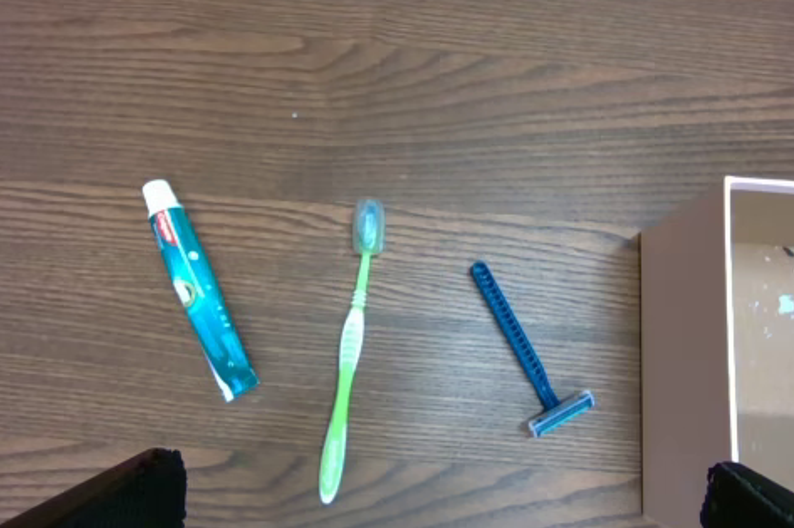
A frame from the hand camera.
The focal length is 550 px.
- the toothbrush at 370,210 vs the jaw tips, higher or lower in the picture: higher
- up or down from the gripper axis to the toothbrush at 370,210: down
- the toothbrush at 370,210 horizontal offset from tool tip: left 44 mm
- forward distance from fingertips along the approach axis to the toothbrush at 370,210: 254 mm
